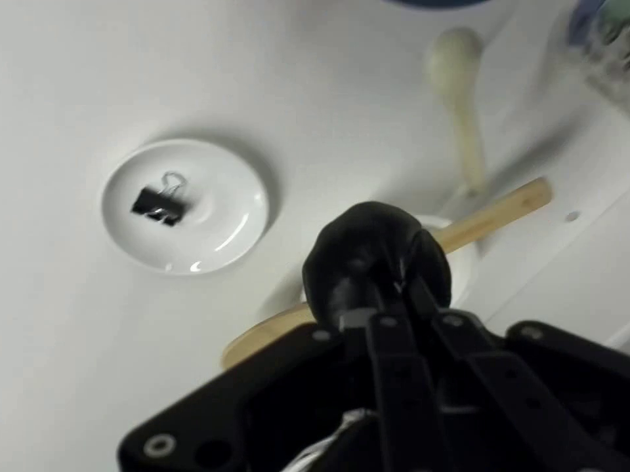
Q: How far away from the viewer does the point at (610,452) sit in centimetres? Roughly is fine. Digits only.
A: 8
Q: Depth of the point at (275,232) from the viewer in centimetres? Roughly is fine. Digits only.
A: 42
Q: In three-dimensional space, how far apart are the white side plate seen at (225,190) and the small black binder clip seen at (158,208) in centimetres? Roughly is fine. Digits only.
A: 5
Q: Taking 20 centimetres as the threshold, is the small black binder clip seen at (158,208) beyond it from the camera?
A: yes
